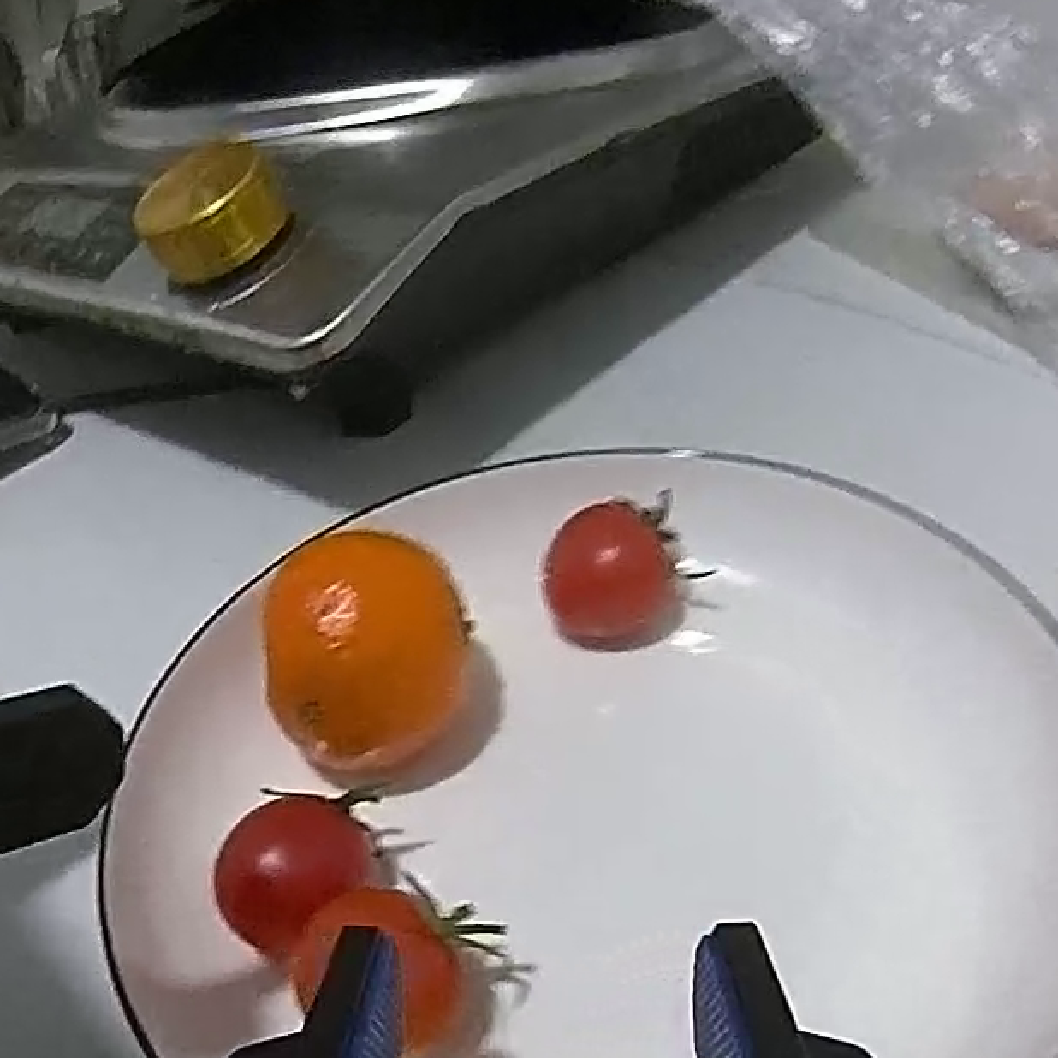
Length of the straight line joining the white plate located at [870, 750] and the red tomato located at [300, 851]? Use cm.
about 11.0 centimeters

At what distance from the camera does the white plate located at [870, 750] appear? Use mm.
about 200 millimeters

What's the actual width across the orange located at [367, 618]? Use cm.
about 3.8 centimeters

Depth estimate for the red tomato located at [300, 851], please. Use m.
about 0.168 meters

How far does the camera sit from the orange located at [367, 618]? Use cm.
about 18.4 centimeters

